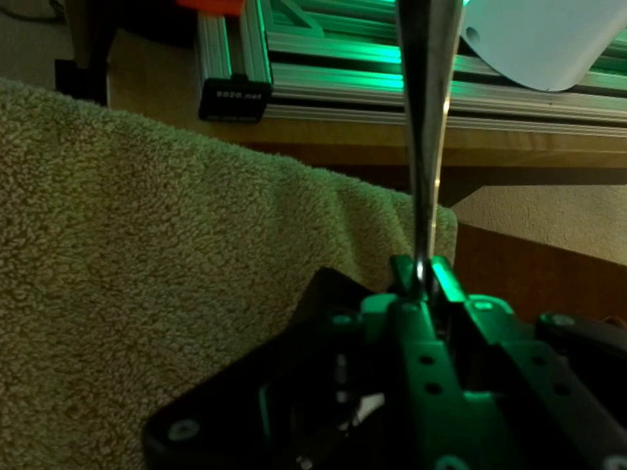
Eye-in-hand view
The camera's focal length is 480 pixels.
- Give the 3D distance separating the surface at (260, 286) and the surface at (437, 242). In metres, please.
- Around 0.104 m, point to point.
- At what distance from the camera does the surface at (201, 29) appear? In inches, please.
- I'd estimate 10.6 in.
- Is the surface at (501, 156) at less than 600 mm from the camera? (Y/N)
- Y.
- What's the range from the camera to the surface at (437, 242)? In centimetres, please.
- Around 26.4 cm.
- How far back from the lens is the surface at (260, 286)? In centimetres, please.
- The depth is 22.1 cm.
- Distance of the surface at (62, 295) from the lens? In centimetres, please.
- Somewhere near 19.0 cm.
